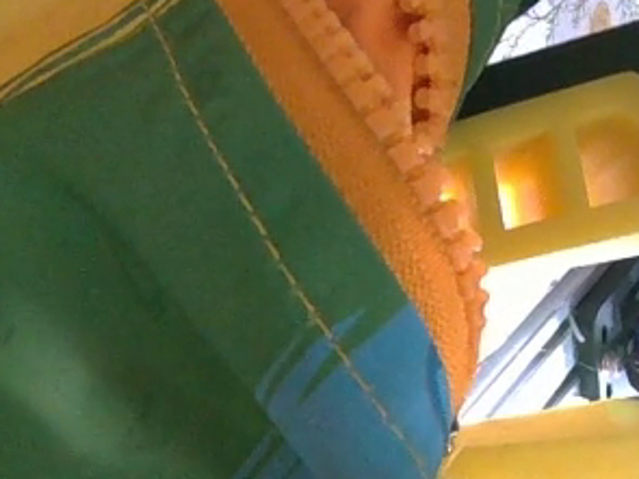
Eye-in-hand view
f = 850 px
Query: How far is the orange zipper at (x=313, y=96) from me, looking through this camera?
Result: 7.9 cm
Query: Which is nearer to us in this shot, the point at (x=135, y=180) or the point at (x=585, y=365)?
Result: The point at (x=135, y=180)
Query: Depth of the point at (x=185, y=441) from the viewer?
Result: 9.9 cm
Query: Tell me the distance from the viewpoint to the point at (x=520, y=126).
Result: 10.4 cm
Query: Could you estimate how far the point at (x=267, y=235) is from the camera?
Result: 7.9 cm
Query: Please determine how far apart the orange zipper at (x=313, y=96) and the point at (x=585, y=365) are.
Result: 34.7 cm
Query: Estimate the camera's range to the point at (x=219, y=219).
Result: 8.1 cm
